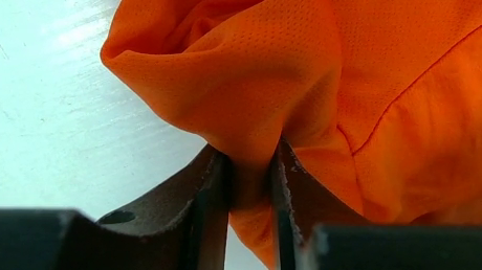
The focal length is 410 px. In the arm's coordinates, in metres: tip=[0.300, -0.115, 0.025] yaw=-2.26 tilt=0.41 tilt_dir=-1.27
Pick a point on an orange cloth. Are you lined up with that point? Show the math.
Orange cloth: pixel (386, 3)
Spot straight below the gripper: (252, 143)
Offset right in the picture ≈ 0.049 m
Offset up in the picture ≈ 0.047 m
Picture right, in the arm's axes = (cos(yaw), sin(yaw)) = (cos(-2.26), sin(-2.26)) = (-0.636, -0.772)
Picture up, in the arm's axes = (-sin(yaw), cos(yaw)) = (0.772, -0.636)
Move = offset right × picture right + offset up × picture up = 0.049 × (-0.636, -0.772) + 0.047 × (0.772, -0.636) = (0.005, -0.068) m
Target = tip + move = (0.300, -0.115) + (0.005, -0.068) = (0.305, -0.183) m
Length of the move = √(0.005² + (-0.068)²) = 0.068 m
Lined up (within 0.02 m)? 0.068 ≥ 0.02, so no
